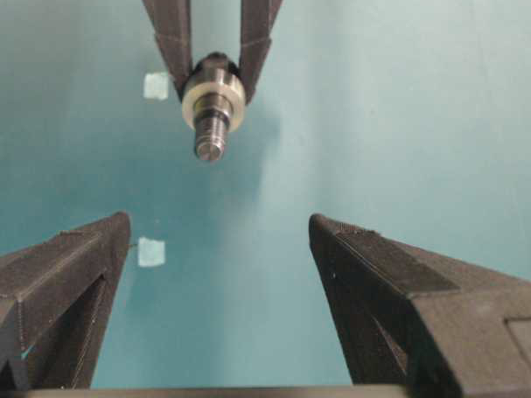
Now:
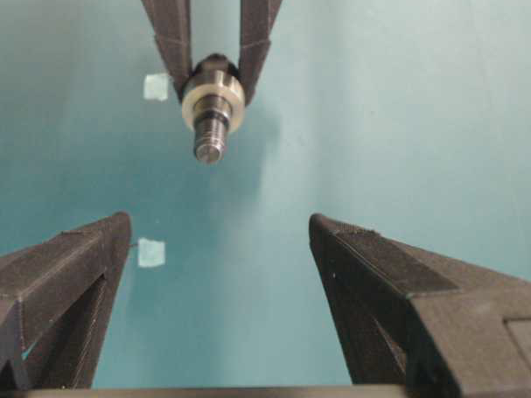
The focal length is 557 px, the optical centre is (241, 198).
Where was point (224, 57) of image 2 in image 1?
[224, 55]
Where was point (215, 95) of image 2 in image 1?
[216, 94]
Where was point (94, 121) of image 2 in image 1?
[94, 120]
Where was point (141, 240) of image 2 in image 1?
[141, 240]
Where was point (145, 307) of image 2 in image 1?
[145, 307]
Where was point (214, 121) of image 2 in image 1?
[215, 119]
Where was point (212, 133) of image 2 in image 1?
[212, 131]
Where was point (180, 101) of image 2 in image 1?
[180, 100]
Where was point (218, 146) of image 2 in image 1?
[218, 144]
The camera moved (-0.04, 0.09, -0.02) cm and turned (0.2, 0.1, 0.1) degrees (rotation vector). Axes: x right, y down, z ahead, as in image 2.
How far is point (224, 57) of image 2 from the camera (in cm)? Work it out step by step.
In image 1: (224, 55)
Lens distortion: small
With the camera's turn undone = (224, 55) rotated by (-0.2, -0.1, -0.1) degrees = (223, 57)
Shift in x = 223 − 224 = -1 px, too small to triangulate
Depth ≈ 21.1 cm
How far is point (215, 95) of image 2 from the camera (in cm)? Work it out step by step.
In image 1: (216, 94)
Lens distortion: small
With the camera's turn undone = (216, 94) rotated by (-0.2, -0.1, -0.1) degrees = (215, 96)
Shift in y = 96 − 95 = 1 px, too small to triangulate
Depth ≈ 19.7 cm
